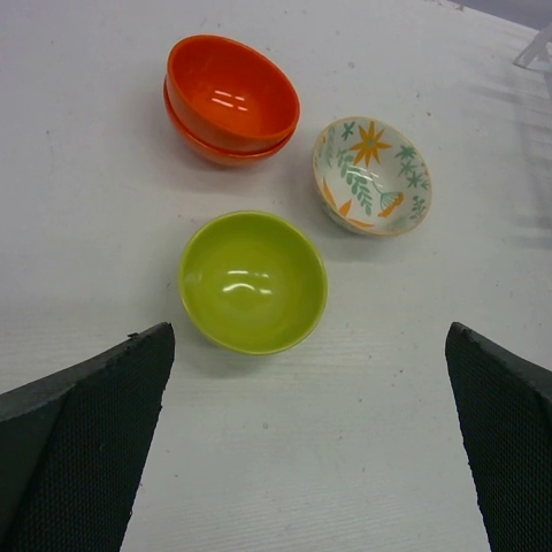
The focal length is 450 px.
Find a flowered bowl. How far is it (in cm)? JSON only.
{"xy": [370, 175], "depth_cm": 45.8}
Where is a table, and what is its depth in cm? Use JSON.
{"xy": [299, 426], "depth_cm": 36.4}
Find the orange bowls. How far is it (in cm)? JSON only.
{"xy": [231, 99], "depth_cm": 40.3}
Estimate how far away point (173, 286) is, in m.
0.362
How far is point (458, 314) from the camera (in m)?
0.459
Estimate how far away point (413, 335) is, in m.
0.431
